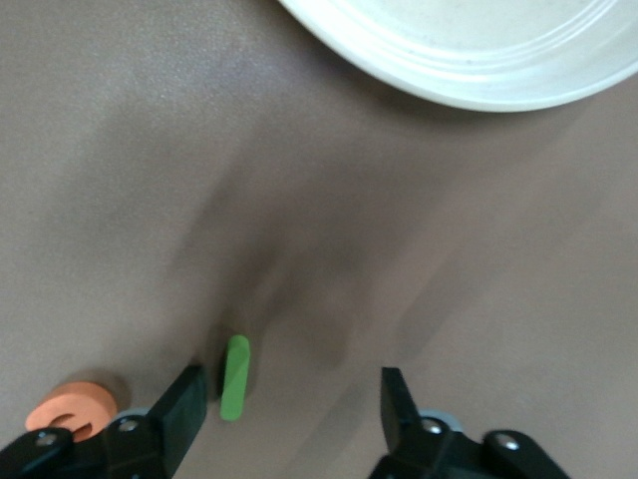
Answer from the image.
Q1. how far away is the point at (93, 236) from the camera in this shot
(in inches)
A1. I'd estimate 5.1 inches.

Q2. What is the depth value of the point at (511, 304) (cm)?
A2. Maybe 17.0 centimeters.

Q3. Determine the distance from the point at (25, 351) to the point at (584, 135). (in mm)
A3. The distance is about 228 millimeters.

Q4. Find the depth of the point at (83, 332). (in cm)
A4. The depth is 13.6 centimeters.

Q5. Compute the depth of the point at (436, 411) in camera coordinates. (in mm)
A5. 166 millimeters from the camera.

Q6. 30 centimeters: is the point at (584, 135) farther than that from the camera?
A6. no

